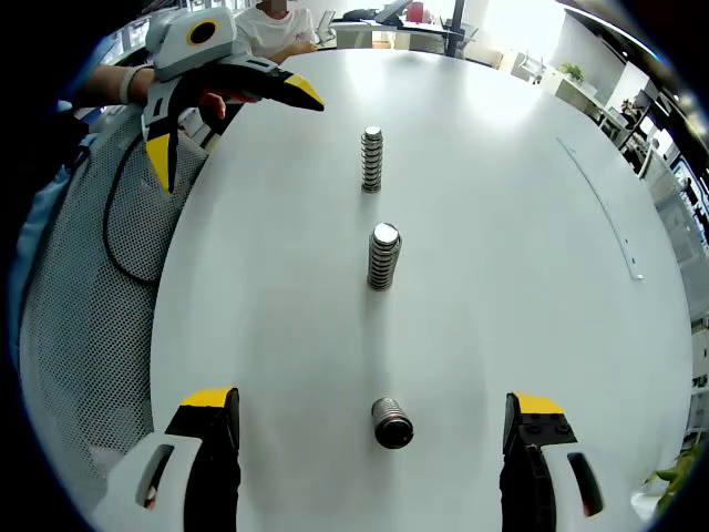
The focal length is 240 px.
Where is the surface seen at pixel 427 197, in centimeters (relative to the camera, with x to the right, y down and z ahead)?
(5.2, -7.3, 18.6)

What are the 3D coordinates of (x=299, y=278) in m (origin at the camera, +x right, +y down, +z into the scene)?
(-0.047, -0.003, 0.159)

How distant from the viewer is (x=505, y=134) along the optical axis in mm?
240

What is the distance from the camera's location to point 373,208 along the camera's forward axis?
0.594 ft

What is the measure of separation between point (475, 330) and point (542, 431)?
0.097 m

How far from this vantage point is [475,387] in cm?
13.3

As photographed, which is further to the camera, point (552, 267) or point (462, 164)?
point (462, 164)

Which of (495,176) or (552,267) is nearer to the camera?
(552,267)

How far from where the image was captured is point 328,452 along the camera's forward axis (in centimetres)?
11.8

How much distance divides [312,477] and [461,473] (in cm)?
9.9

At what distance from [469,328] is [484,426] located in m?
0.071

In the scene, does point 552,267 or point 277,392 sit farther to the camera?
point 552,267

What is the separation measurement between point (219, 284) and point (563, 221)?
1.124 feet

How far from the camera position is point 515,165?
21.3cm

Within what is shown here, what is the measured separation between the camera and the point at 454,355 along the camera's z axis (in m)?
0.141

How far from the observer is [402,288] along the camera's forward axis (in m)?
0.157

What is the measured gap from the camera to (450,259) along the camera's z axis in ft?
0.543
